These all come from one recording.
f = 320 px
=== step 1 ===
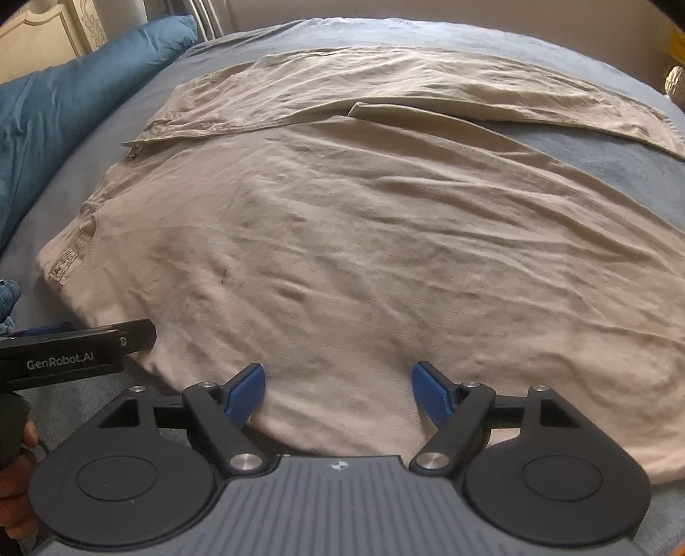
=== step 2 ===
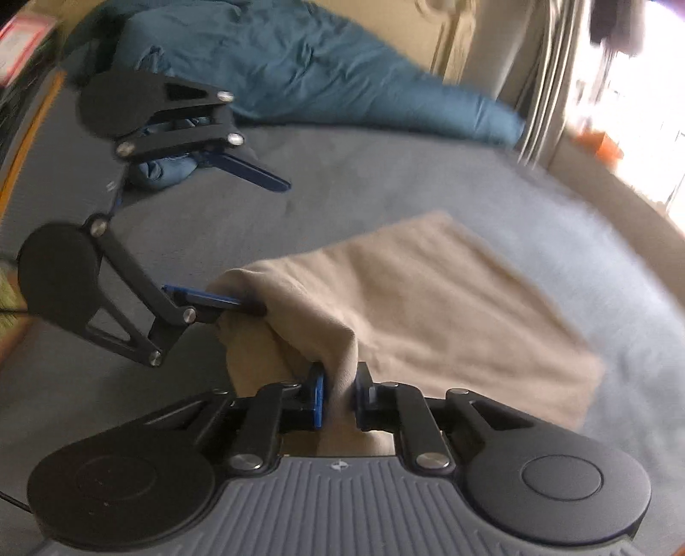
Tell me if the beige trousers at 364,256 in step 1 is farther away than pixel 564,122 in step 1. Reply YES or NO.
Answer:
NO.
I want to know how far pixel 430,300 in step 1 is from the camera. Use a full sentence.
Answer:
The estimated depth of pixel 430,300 in step 1 from the camera is 15.5 cm.
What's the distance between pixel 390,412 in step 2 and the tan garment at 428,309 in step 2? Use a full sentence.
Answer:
The 3D distance between pixel 390,412 in step 2 and the tan garment at 428,309 in step 2 comes to 15.3 cm.
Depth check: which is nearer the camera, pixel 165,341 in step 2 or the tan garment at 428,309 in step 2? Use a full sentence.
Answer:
Of the two, pixel 165,341 in step 2 and the tan garment at 428,309 in step 2, the one nearest the camera is pixel 165,341 in step 2.
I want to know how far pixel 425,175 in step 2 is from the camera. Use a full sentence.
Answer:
The distance between the lens and pixel 425,175 in step 2 is 53.1 cm.
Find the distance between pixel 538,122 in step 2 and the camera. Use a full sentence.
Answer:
From where the picture was taken, pixel 538,122 in step 2 is about 108.7 cm away.
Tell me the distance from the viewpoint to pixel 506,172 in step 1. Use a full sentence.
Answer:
The depth of pixel 506,172 in step 1 is 19.4 cm.
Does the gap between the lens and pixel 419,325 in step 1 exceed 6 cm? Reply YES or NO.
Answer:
YES.
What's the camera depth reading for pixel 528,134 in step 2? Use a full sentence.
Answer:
The photo places pixel 528,134 in step 2 at a depth of 111.8 cm.
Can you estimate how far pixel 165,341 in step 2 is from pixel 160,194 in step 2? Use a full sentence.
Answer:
The actual distance between pixel 160,194 in step 2 and pixel 165,341 in step 2 is close to 29.2 cm.
